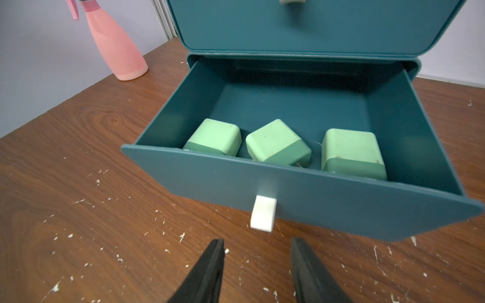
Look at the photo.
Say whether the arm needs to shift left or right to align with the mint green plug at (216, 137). Left
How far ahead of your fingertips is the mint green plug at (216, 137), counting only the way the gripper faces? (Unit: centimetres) Roughly 7.9 cm
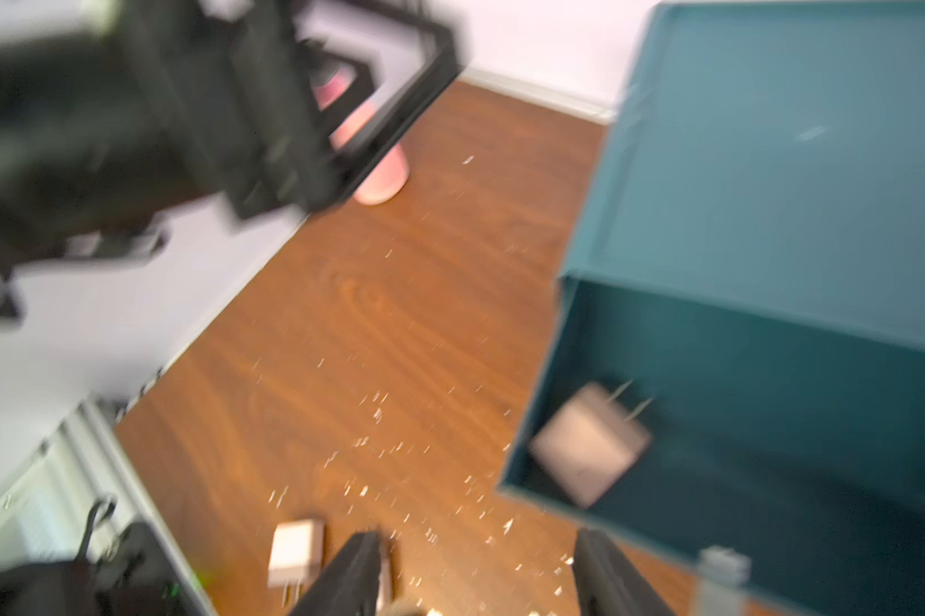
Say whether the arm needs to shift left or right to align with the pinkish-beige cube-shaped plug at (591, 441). Right
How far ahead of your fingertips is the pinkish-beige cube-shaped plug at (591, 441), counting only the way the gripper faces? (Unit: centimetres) Roughly 8.4 cm
